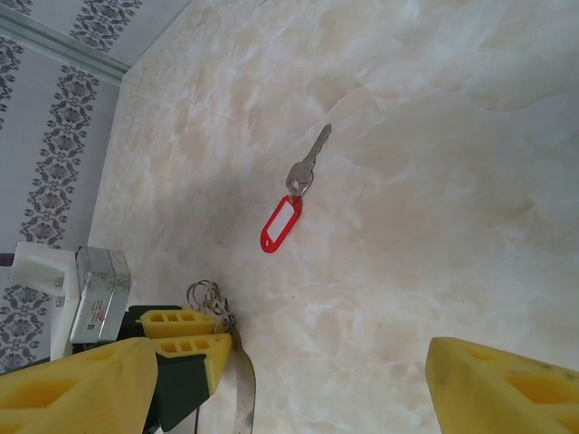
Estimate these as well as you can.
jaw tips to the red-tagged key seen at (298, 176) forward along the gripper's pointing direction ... 7 inches
